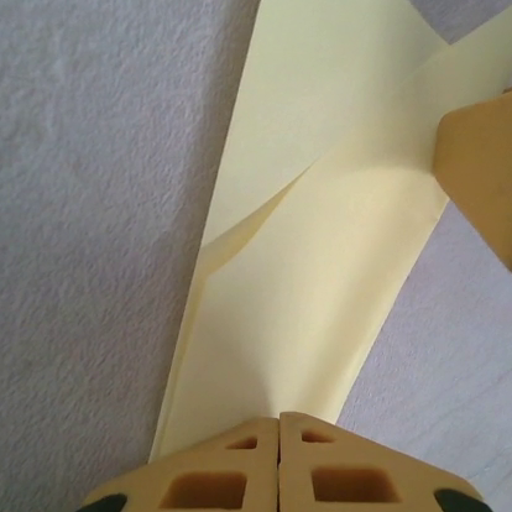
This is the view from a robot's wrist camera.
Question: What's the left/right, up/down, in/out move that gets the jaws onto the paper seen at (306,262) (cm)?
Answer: 0.6 centimetres right / 3.1 centimetres up / 1.4 centimetres forward

